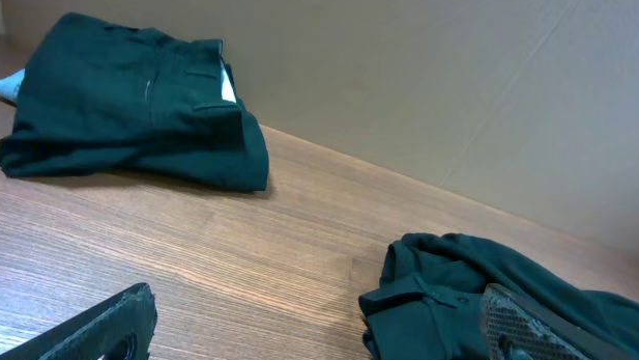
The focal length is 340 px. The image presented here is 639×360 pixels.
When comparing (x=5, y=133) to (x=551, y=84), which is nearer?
(x=5, y=133)

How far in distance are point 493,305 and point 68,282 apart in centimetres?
29.5

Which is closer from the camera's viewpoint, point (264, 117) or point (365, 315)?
point (365, 315)

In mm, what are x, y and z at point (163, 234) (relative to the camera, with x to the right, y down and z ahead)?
(-152, 54, 326)

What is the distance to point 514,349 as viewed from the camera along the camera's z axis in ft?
0.263

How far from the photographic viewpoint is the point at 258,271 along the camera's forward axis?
0.328 m

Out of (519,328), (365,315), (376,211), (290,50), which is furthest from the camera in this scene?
(290,50)

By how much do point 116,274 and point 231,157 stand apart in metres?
0.181

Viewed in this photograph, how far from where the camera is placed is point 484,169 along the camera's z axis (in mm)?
633

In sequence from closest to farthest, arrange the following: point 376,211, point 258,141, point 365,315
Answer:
point 365,315, point 258,141, point 376,211

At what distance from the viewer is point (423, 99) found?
0.575m

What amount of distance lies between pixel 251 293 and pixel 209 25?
0.440 meters

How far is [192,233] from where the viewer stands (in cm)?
34.1

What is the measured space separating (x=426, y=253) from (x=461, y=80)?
1.099ft

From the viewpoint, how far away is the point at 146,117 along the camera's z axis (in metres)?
0.360

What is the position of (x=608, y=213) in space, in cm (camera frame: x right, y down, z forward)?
(57.5, 6.6, 65.7)

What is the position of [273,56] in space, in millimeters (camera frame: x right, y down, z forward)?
(-76, -205, 558)

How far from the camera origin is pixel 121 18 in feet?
1.791

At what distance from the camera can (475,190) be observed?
657 millimetres

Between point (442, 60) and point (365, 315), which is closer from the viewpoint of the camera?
point (365, 315)

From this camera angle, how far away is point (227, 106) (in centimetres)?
39.2

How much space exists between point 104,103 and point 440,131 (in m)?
0.511

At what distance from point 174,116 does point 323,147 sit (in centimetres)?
30.7
